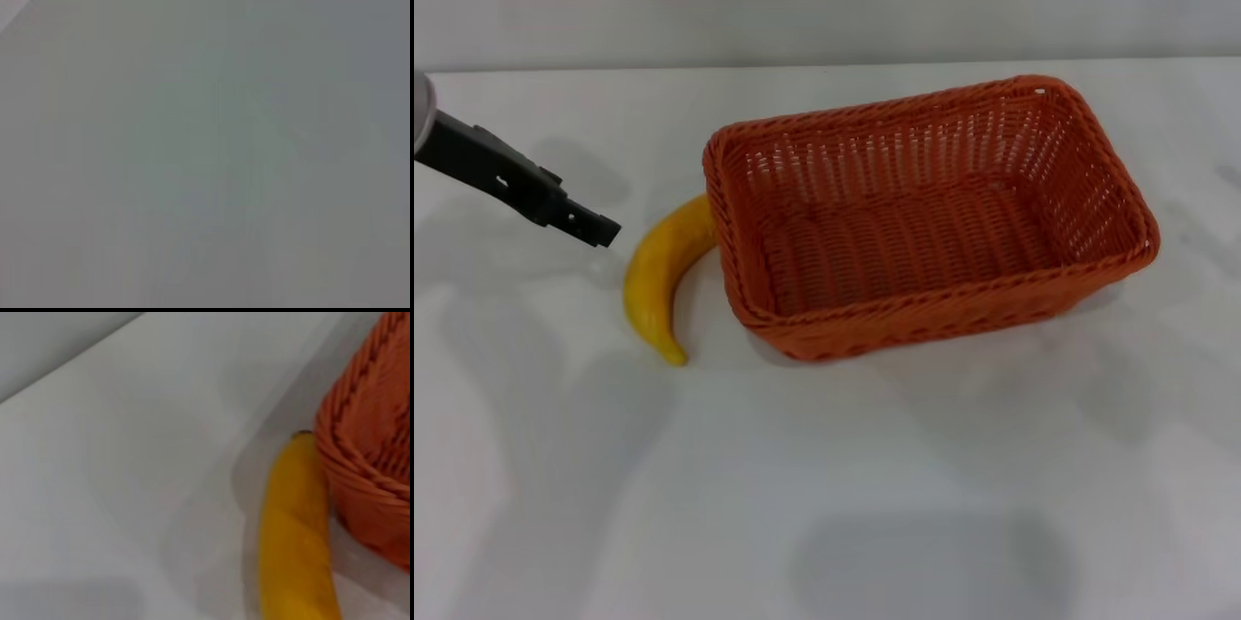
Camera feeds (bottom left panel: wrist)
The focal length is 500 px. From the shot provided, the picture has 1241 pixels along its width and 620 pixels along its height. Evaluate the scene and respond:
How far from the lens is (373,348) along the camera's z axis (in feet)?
0.892

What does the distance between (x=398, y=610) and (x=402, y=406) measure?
0.133 meters

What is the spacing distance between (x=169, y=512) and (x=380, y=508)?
0.438ft

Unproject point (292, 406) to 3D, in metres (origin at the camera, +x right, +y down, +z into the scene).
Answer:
(0.063, -0.042, 0.365)

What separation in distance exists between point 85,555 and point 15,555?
1.61 inches

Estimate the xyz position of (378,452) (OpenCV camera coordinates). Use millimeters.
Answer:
(110, -9, 327)

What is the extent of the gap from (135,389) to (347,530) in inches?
6.90

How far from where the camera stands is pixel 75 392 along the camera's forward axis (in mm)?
359

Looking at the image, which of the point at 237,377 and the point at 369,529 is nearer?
the point at 369,529

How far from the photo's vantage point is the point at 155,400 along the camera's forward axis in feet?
1.182

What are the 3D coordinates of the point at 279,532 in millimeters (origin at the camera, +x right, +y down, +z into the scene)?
(40, 36, 278)

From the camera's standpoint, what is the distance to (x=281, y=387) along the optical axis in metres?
0.374

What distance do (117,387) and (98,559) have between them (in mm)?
131

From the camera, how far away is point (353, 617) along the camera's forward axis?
0.938 feet

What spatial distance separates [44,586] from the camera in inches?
11.32

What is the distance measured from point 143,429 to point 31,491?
84mm

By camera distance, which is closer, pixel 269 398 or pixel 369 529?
pixel 369 529

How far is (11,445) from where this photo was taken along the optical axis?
334 millimetres

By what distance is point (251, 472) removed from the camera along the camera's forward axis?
33.5 centimetres

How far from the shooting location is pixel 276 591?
26.1cm
